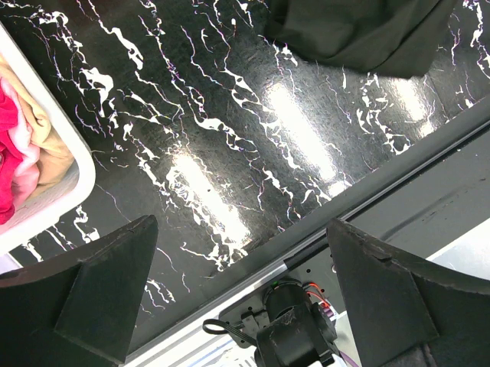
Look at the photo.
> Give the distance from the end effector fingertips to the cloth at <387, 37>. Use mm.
Approximately 337 mm
